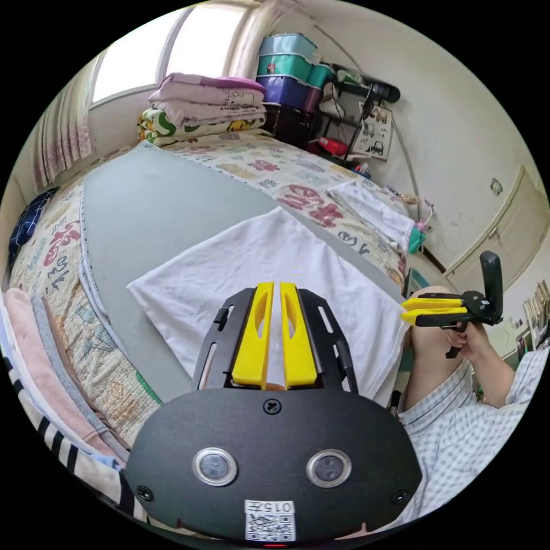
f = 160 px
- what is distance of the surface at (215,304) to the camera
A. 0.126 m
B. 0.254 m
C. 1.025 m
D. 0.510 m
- B
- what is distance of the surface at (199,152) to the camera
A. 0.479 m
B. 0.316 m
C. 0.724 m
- C
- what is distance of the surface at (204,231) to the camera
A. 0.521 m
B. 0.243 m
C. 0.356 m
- C
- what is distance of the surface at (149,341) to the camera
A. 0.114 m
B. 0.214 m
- B
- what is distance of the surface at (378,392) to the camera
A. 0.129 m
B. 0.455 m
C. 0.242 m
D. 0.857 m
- C
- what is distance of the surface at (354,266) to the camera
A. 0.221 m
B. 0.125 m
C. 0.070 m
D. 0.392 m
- D
